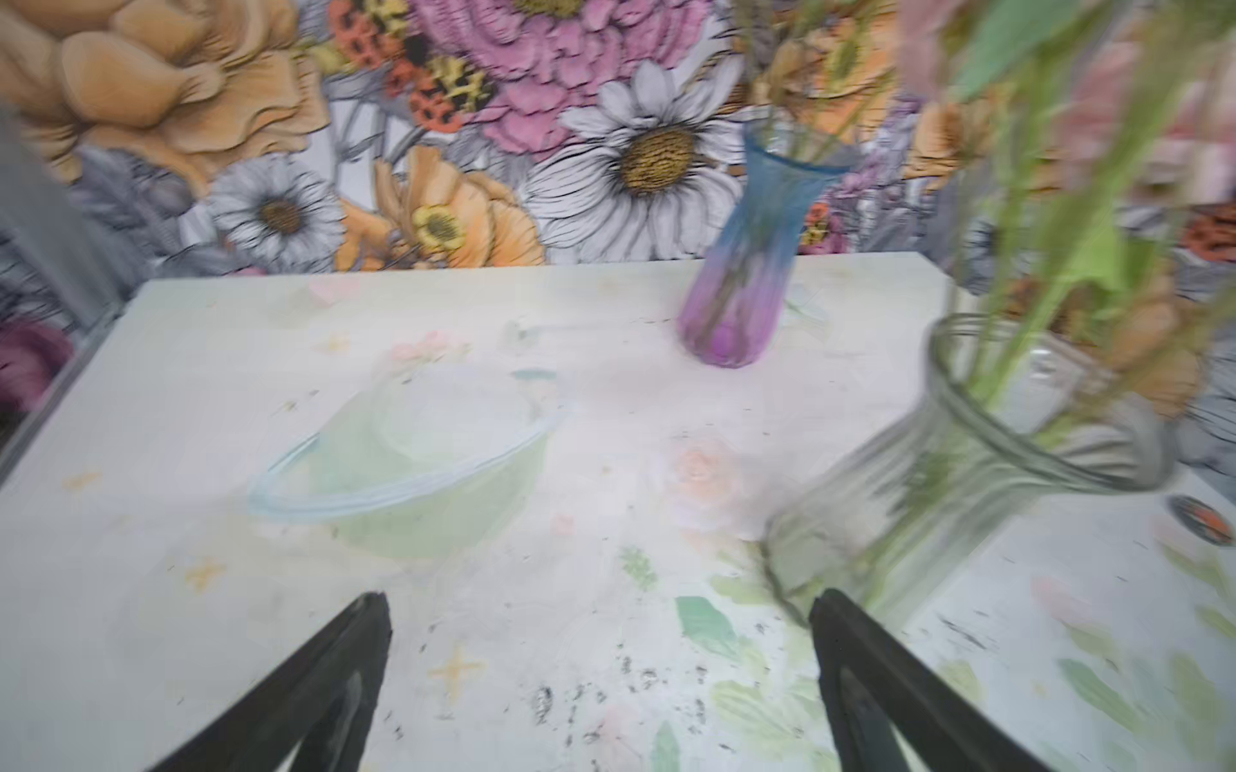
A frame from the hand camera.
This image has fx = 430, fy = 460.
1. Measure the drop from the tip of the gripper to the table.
23.1 cm
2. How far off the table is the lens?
33.3 cm
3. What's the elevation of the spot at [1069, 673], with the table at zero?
0.0 cm
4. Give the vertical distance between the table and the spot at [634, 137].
15.0 cm
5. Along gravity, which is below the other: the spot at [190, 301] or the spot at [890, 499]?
the spot at [190, 301]
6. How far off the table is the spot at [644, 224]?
4.1 cm
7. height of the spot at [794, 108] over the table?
19.0 cm
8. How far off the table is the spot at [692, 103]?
18.8 cm
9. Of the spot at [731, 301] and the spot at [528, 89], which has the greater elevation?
the spot at [528, 89]
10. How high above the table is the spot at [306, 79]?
18.8 cm
